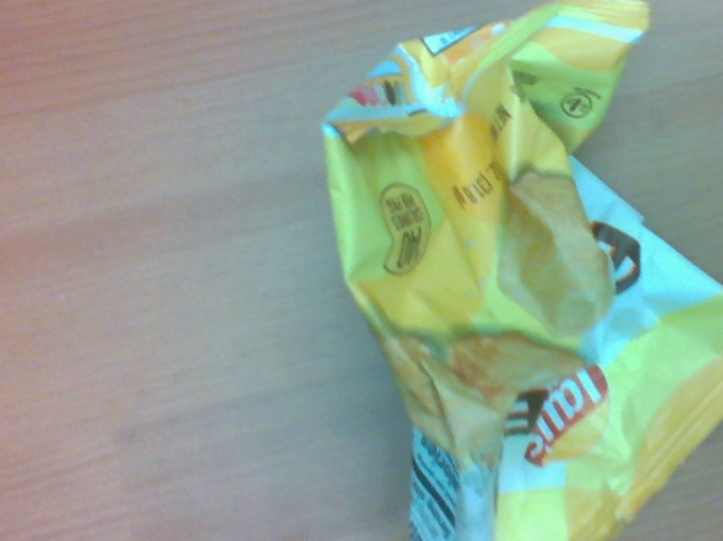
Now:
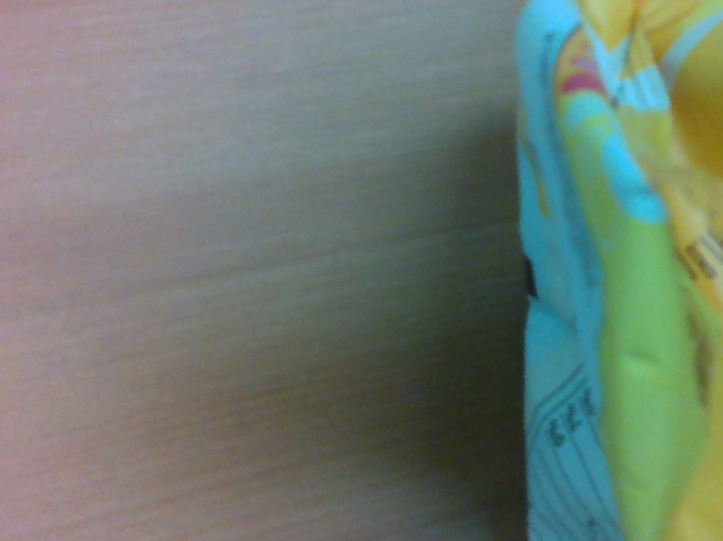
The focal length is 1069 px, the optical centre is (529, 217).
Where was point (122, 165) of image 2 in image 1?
[213, 171]
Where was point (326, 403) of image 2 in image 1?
[327, 296]
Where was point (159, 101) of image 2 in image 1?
[230, 136]
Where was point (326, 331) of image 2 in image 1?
[325, 256]
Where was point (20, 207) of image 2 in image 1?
[161, 197]
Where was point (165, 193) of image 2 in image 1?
[235, 185]
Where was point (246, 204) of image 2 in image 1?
[279, 188]
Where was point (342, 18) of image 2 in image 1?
[325, 85]
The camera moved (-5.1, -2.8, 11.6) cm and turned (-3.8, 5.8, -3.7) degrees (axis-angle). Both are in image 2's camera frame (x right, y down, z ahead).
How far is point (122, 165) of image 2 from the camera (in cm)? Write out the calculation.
In image 1: (213, 171)
Lens distortion: small
Corrected for the turn = (213, 171) rotated by (3.8, -5.8, 3.7) degrees = (95, 72)
Shift in y = 72 - 165 = -93 px
Pixels from centre = 72 - 217 = -145 px
Depth = (focal length * move down - pixels from centre * move ahead) / shift = (1069 * (-2.8) - (-145) * 11.6) / (-93) = (-2993.2 - (-1682)) / (-93) = -1311.2 / (-93) = 14.1 cm
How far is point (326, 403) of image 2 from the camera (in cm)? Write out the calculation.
In image 1: (327, 296)
Lens distortion: small
Corrected for the turn = (327, 296) rotated by (3.8, -5.8, 3.7) degrees = (210, 209)
Shift in y = 209 - 403 = -194 px
Pixels from centre = 209 - 217 = -8 px
Depth = (focal length * move down - pixels from centre * move ahead) / shift = (1069 * (-2.8) - (-8) * 11.6) / (-194) = (-2993.2 - (-92.8)) / (-194) = -2900.4 / (-194) = 15.0 cm
